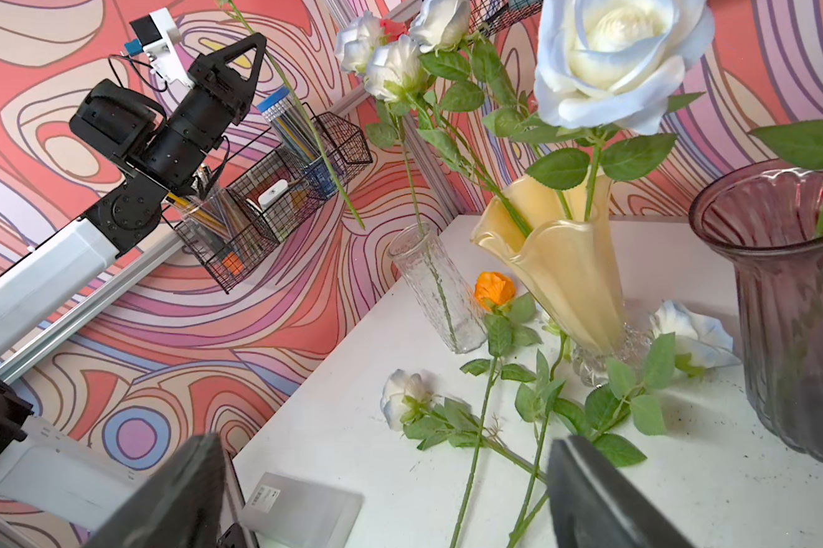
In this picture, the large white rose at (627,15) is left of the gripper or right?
Right for the large white rose at (627,15).
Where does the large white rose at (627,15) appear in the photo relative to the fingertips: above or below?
The large white rose at (627,15) appears above the fingertips in the photo.
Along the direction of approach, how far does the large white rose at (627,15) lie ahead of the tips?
About 14.8 cm along the axis.
